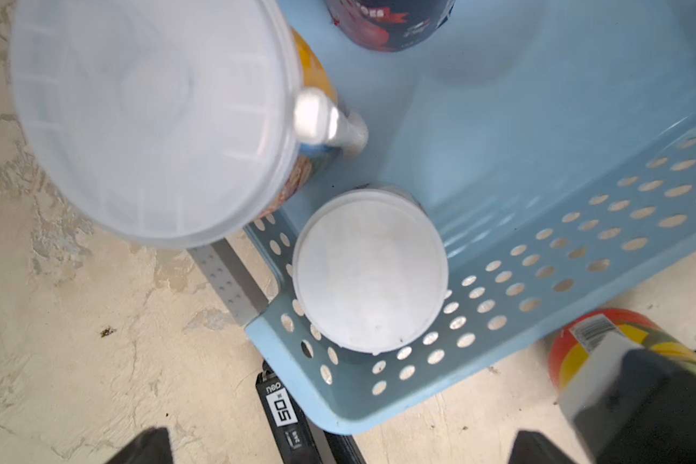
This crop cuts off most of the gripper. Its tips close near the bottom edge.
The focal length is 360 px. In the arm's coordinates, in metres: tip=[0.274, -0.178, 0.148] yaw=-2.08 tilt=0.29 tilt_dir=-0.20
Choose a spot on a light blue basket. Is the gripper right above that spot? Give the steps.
Light blue basket: pixel (639, 85)
Going straight down, the gripper lands at: (359, 340)
Offset right in the picture ≈ 0.143 m
Offset up in the picture ≈ 0.109 m
Picture right, in the arm's axes = (cos(yaw), sin(yaw)) = (cos(-2.08), sin(-2.08)) = (-0.487, -0.873)
Picture up, in the arm's axes = (-sin(yaw), cos(yaw)) = (0.873, -0.487)
Move = offset right · picture right + offset up · picture up = 0.143 · (-0.487, -0.873) + 0.109 · (0.873, -0.487) = (0.026, -0.178) m
Goal = tip + move = (0.274, -0.178) + (0.026, -0.178) = (0.300, -0.356) m
Distance to move = √(0.026² + (-0.178)²) = 0.180 m
Lined up (within 0.02 m)? 0.180 ≥ 0.02, so no
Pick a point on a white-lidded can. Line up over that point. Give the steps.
White-lidded can: pixel (369, 256)
Going straight down, the gripper lands at: (359, 340)
Offset right in the picture ≈ 0.004 m
Offset up in the picture ≈ 0.036 m
Picture right, in the arm's axes = (cos(yaw), sin(yaw)) = (cos(-2.08), sin(-2.08)) = (-0.487, -0.873)
Picture up, in the arm's axes = (-sin(yaw), cos(yaw)) = (0.873, -0.487)
Move = offset right · picture right + offset up · picture up = 0.004 · (-0.487, -0.873) + 0.036 · (0.873, -0.487) = (0.029, -0.021) m
Goal = tip + move = (0.274, -0.178) + (0.029, -0.021) = (0.303, -0.199) m
Distance to move = √(0.029² + (-0.021)²) = 0.036 m
Lined up already (within 0.02 m)? 0.036 ≥ 0.02, so no
